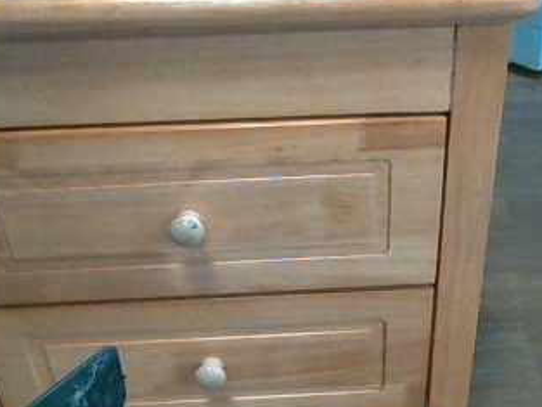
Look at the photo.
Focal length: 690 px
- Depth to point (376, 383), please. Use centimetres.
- 61.0 cm
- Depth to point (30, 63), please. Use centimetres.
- 45.0 cm
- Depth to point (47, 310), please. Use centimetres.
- 56.1 cm
